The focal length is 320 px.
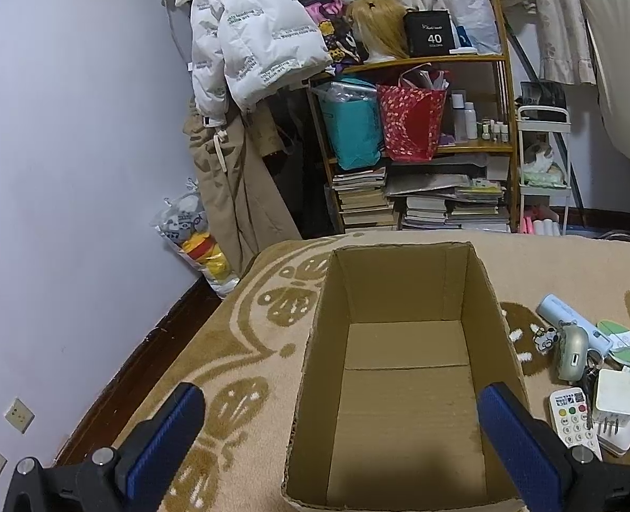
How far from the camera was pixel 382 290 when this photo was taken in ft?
1.132

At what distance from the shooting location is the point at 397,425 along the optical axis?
0.261m

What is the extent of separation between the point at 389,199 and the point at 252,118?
0.578 meters

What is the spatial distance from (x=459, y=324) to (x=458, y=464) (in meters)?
0.171

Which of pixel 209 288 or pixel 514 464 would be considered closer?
pixel 514 464

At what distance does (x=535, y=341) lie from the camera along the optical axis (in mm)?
294

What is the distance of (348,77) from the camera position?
0.979 meters

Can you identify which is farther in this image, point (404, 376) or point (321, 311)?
point (404, 376)

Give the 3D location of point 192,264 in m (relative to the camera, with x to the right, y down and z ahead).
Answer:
(-0.482, 0.024, 1.217)

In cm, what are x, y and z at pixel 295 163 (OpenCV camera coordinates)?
(-8.0, -37.0, 126.5)

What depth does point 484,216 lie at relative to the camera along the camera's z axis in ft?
3.601

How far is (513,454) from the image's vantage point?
2.63 inches

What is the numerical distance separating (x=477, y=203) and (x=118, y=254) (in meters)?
1.313

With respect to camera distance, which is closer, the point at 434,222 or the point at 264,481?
the point at 264,481

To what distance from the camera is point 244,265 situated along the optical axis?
4.067 feet

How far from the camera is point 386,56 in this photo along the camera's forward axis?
954 mm

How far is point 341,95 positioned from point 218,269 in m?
0.768

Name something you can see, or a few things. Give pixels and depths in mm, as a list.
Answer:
- cardboard box (499, 316): 210 mm
